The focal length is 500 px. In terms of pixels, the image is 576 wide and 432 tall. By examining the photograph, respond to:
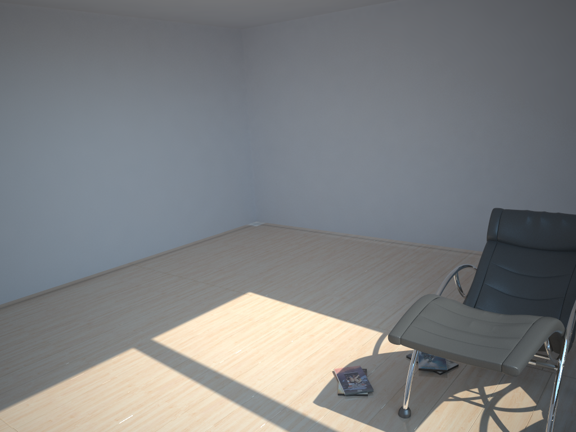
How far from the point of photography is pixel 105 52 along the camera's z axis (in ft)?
18.5

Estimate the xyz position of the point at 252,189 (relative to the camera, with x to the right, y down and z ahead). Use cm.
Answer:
(-56, -42, 780)

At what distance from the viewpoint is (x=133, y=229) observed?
20.2 feet

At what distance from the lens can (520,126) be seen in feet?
17.3

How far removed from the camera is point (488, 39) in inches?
208

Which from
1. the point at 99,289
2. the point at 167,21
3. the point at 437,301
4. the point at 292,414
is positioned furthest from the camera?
the point at 167,21

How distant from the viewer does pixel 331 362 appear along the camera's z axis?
11.9 ft

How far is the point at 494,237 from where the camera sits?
381 cm

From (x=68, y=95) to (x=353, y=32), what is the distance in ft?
11.3

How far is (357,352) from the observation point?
3.73 m

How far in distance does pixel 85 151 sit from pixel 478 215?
14.8 feet

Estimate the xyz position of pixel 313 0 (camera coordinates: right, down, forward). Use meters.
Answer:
(0.28, -2.39, 5.53)

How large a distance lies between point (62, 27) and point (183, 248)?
3027mm

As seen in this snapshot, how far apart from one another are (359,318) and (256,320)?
90cm

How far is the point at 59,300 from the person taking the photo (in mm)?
5151

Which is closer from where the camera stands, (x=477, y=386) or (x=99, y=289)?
(x=477, y=386)

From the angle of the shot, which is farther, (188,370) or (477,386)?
(188,370)

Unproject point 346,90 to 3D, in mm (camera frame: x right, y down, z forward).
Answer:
(753, -1619, 6453)

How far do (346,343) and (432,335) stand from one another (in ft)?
4.86

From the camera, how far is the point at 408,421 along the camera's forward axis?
291 centimetres

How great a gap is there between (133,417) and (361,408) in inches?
55.8

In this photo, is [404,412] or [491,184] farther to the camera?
[491,184]

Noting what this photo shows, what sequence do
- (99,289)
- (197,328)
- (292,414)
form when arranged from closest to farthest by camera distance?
(292,414), (197,328), (99,289)
